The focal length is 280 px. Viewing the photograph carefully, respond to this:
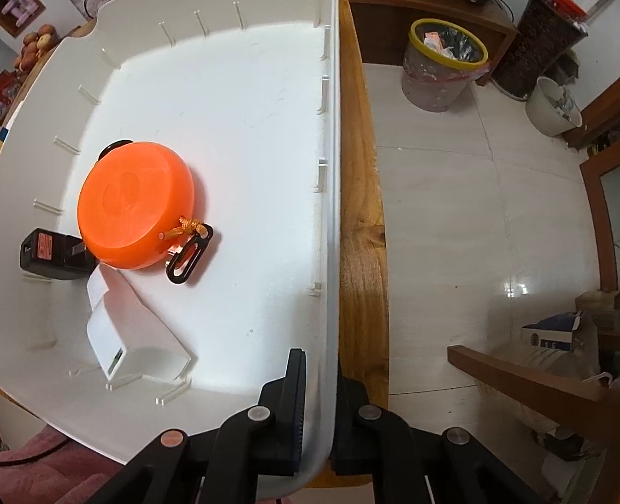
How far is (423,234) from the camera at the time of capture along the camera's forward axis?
836 mm

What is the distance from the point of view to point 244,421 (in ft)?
0.231

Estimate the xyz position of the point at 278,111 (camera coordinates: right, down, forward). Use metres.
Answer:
(-0.022, -0.098, 0.179)

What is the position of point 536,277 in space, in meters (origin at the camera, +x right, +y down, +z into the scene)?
(0.811, 0.067, 0.780)

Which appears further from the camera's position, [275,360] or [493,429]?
[493,429]

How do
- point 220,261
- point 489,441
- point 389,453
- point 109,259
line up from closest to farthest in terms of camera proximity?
point 389,453 → point 109,259 → point 220,261 → point 489,441

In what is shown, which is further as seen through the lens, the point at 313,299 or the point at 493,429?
the point at 493,429

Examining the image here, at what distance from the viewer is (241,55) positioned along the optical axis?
19.3cm

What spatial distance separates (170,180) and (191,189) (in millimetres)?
17

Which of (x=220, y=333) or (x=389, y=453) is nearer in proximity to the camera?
(x=389, y=453)

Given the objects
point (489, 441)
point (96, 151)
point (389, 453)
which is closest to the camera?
point (389, 453)

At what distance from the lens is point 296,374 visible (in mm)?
98

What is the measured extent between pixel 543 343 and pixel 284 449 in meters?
0.946

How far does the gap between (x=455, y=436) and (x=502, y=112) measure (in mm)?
1326

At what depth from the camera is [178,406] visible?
121mm

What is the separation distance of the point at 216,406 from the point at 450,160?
100.6cm

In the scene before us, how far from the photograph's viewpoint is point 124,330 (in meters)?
0.120

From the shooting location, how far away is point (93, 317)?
0.120 meters

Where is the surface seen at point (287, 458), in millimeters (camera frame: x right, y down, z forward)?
(-6, 54, 60)

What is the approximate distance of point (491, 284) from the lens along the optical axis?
791mm

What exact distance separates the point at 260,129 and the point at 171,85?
10.7cm

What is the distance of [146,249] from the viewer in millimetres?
134

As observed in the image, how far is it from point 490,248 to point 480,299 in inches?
6.97
